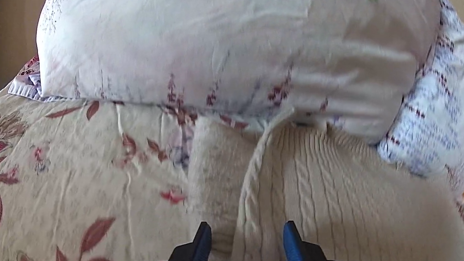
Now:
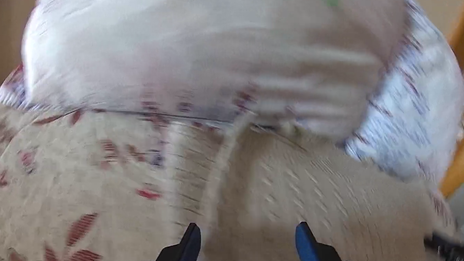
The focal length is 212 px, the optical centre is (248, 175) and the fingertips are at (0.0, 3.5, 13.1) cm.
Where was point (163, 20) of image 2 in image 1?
[188, 6]
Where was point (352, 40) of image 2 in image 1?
[390, 36]
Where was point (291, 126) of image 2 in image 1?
[325, 125]
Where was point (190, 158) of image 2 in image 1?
[218, 157]
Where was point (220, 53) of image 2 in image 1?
[252, 43]
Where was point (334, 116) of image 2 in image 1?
[368, 115]
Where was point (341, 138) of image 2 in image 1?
[374, 139]
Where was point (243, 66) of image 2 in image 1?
[277, 58]
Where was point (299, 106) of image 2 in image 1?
[334, 104]
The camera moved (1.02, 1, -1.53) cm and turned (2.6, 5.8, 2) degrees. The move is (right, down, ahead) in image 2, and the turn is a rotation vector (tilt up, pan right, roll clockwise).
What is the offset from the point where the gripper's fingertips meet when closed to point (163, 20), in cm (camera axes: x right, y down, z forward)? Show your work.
Same point in image 1: (188, 6)
Lens distortion: too large to triangulate
Depth ≈ 13.1 cm
Right of the camera ≈ -7.1 cm
Down from the camera ≈ -13.1 cm
Offset = (right, down, depth) − fingertips = (-7.1, -13.1, 13.1) − (0.0, 3.5, 13.1) = (-7.1, -16.6, 0.0) cm
Is that point where the fingertips would close? no
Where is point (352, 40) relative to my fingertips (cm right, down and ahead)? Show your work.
Same point in image 1: (390, 36)
Lens distortion: too large to triangulate
Depth ≈ 19.4 cm
Right of the camera ≈ 12.5 cm
Down from the camera ≈ -16.4 cm
Offset = (right, down, depth) − fingertips = (12.5, -16.4, 19.4) − (0.0, 3.5, 13.1) = (12.5, -19.9, 6.3) cm
Is that point where the fingertips would close? no
